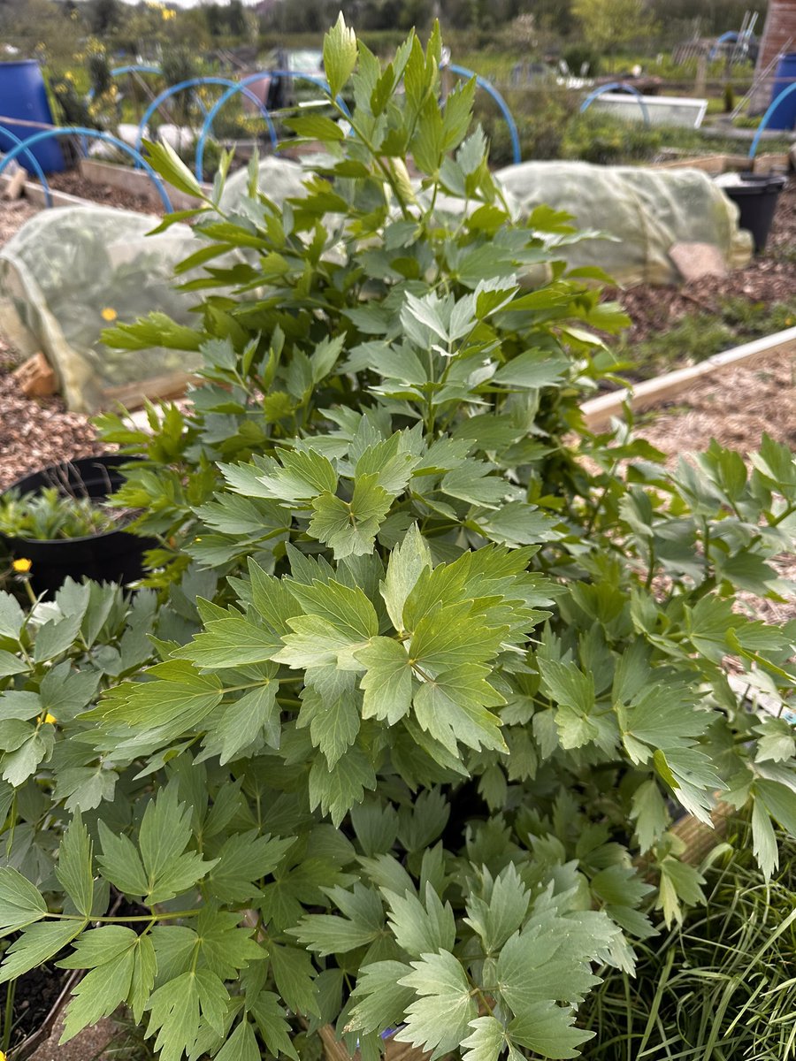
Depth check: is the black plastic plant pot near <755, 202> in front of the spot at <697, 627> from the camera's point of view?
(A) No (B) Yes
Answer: A
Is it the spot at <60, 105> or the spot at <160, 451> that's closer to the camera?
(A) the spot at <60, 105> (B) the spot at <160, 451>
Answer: B
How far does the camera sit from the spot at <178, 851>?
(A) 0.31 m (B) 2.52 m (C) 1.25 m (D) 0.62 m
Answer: C
